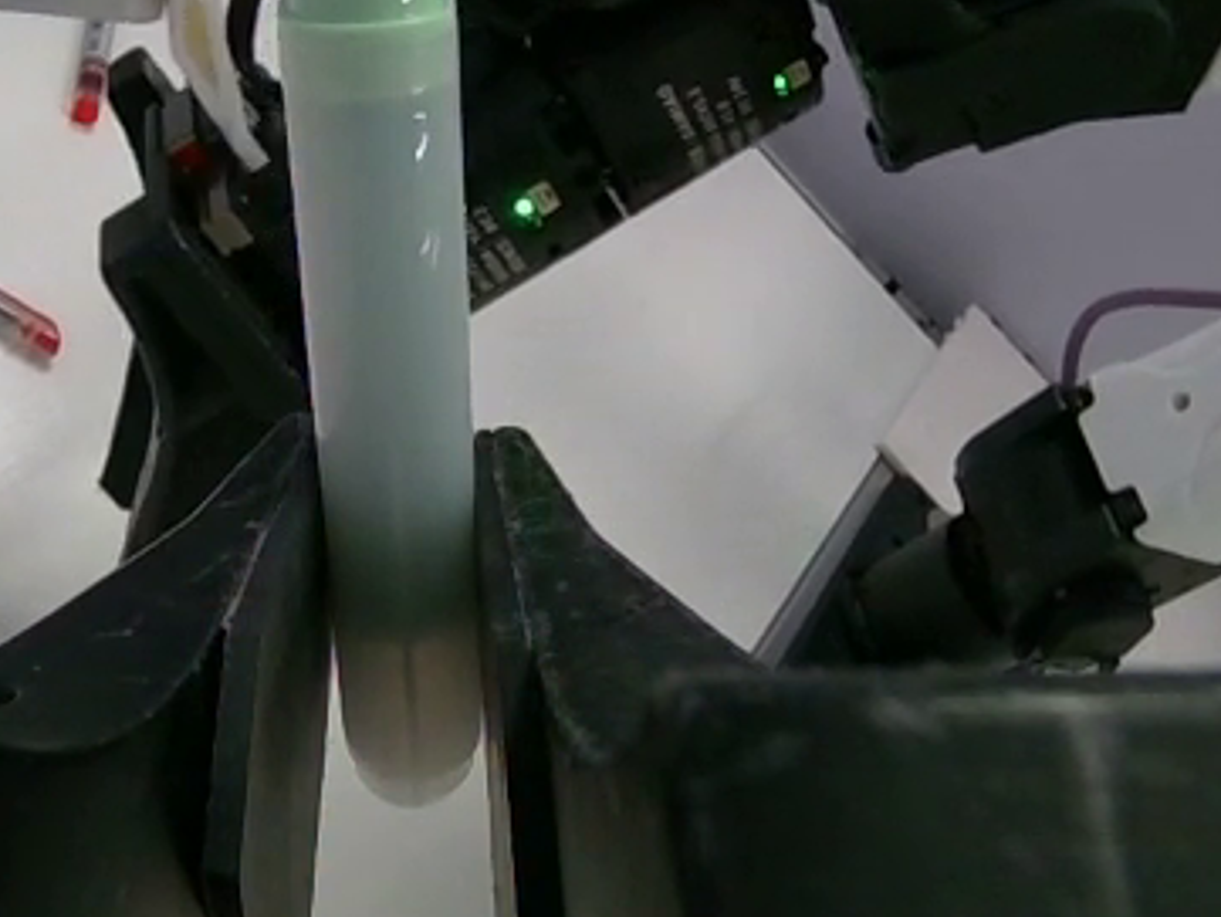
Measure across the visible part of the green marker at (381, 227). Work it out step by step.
Physical span ≈ 1.3 cm
Opposite edges: (300, 231), (462, 225)
Span in pixels = √((462 - 300)² + (231 - 225)²) = 162 px
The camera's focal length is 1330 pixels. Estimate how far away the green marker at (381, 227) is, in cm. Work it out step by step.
Distance from the camera = focal length × physical span / span in pixels = 1330 × 1.3 / 162 = 10.7 cm
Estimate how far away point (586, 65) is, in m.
0.261
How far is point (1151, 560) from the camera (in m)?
0.452
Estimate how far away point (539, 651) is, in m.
0.083
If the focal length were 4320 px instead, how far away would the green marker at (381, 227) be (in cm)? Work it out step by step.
Distance from the camera = focal length × physical span / span in pixels = 4320 × 1.3 / 162 = 34.7 cm
